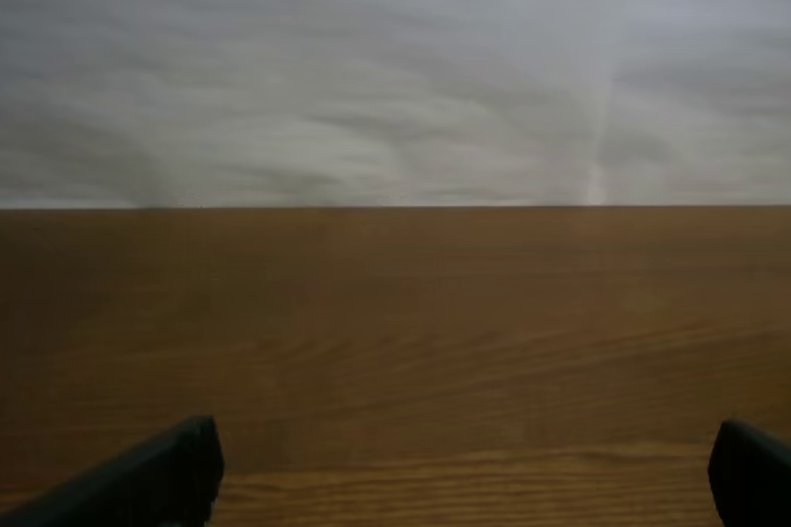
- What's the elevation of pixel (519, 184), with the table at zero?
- 3 centimeters.
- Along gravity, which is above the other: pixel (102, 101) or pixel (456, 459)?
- Pixel (102, 101).
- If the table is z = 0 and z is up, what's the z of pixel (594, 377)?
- 0 centimeters.
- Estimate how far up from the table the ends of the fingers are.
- 18 centimeters.
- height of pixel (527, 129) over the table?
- 10 centimeters.
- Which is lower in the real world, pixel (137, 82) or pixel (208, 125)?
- Pixel (208, 125).
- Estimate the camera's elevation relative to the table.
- 25 centimeters.
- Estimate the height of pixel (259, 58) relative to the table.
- 17 centimeters.
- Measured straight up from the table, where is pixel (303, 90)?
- 14 centimeters.
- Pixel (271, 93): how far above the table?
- 13 centimeters.
